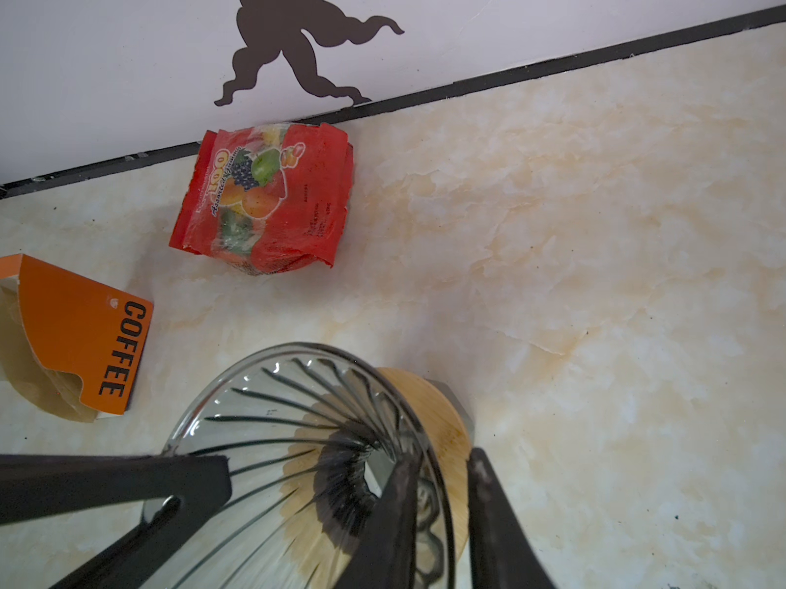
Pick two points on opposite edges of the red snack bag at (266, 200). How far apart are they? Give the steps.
Actual span ≈ 14.4 cm
Opposite edges: (245, 271), (289, 124)
Apparent span = √((289 - 245)² + (271 - 124)²) = 153 px
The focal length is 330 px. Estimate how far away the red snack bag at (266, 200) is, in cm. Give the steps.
Depth = focal length × actual span / apparent span = 330 × 14.4 / 153 = 31.1 cm
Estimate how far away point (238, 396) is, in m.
0.124
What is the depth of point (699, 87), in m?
0.304
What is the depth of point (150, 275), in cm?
38.3
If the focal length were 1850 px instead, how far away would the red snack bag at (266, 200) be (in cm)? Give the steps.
Depth = focal length × actual span / apparent span = 1850 × 14.4 / 153 = 174.1 cm
